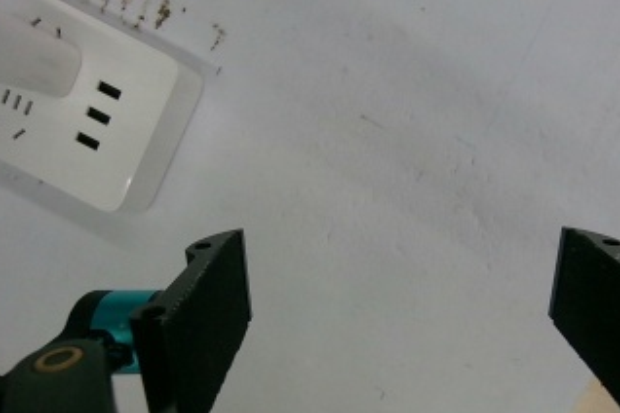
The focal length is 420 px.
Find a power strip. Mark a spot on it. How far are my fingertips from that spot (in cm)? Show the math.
Where the fingertips would meet: pixel (389, 264), depth ~ 11.2 cm
Power strip: pixel (90, 139), depth ~ 21.1 cm
Ahead = object depth - fingertip depth = 21.1 - 11.2 = 9.9 cm
Right of the fingertips ~ -14.2 cm
Down from the fingertips ~ -5.5 cm
Straight-line distance = sqrt(ahead**2 + right**2 + down**2) = sqrt(9.9**2 + (-14.2)**2 + (-5.5)**2) = 18.2 cm
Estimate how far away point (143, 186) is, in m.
0.224
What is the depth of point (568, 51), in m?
0.223
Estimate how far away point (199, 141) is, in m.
0.237
